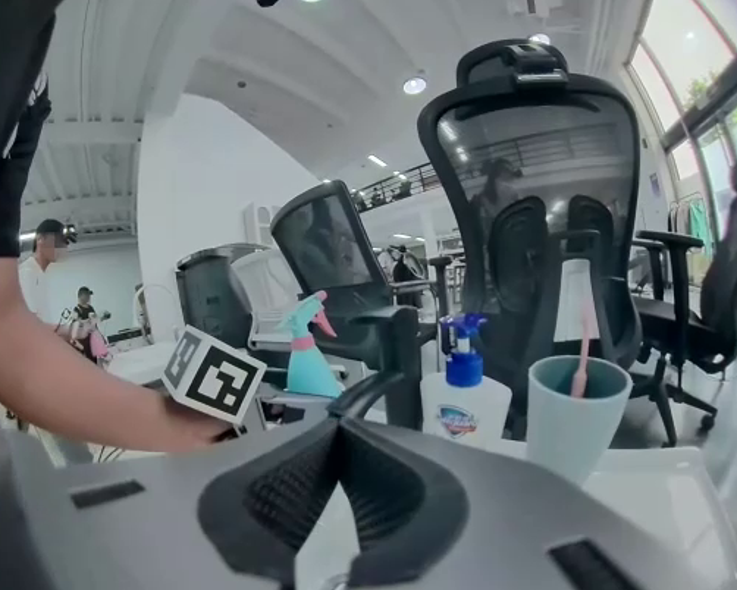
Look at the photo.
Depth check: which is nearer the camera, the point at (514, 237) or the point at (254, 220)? point at (514, 237)
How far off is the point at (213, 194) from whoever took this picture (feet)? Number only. 6.8
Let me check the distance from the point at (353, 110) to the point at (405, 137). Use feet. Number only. 5.0
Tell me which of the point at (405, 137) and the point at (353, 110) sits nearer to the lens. point at (353, 110)
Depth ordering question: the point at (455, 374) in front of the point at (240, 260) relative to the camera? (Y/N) Y
